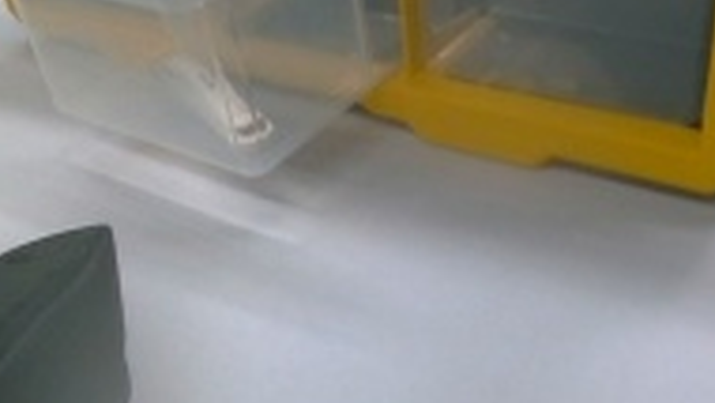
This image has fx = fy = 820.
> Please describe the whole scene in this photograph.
A translucent plastic container, resembling a drawer, is at the upper left, beside a yellow-framed unit with clear or greyish panels at the upper right. Both rest on a pale, whitish surface that fills much of the view. A dark grey-green shape, probably part of the gripper, enters at the lower left, and the image is rather blurry.
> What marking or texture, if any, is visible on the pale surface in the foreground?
The surface shows no distinct pattern, only soft, blurred streaks of light and shadow.
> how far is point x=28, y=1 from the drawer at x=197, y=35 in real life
0.087 m.
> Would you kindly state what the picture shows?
The picture shows a blurry close view of a translucent plastic container beside a yellow-framed unit on a pale surface, with a dark shape at the lower left.
